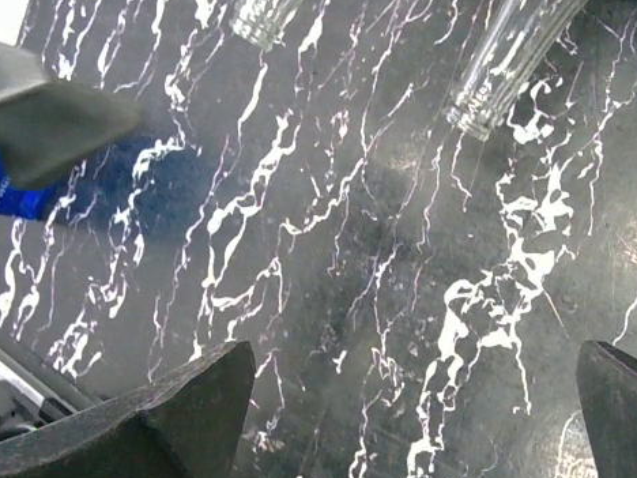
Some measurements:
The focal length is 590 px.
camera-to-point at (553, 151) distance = 0.34 m.
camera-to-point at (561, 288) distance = 0.33 m.
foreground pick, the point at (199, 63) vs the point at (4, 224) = The point at (199, 63).
